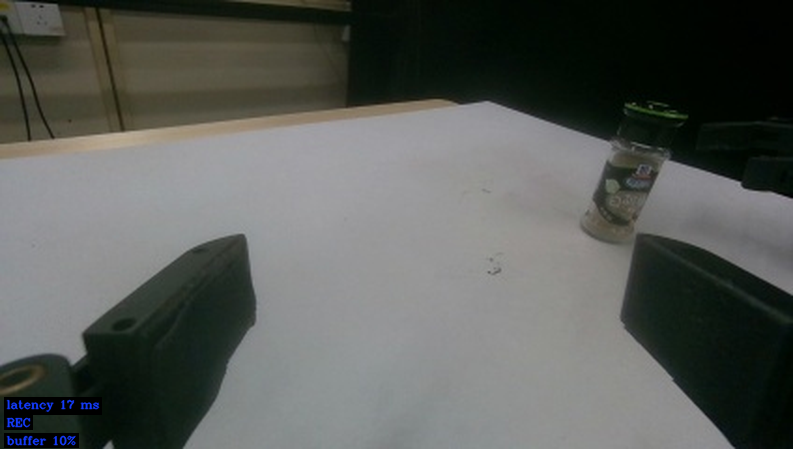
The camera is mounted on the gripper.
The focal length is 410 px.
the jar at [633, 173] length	4 in
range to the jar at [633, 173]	12 in
